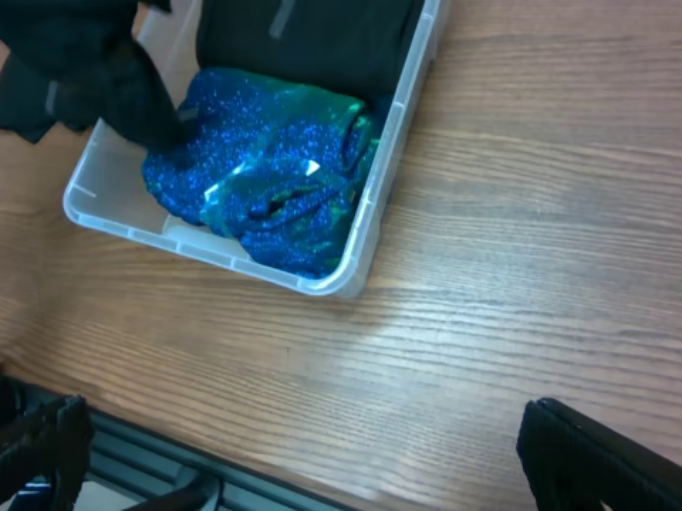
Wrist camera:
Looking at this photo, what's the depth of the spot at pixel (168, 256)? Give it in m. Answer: I'd estimate 0.511 m.
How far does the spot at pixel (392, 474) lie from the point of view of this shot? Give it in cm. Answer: The camera is 40.1 cm from the spot at pixel (392, 474).
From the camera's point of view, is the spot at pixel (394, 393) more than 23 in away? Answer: No.
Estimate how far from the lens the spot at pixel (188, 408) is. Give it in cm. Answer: Depth: 45.7 cm.
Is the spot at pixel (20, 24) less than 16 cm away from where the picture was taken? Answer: No.
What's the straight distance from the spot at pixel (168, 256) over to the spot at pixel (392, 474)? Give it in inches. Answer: roughly 12.8 in
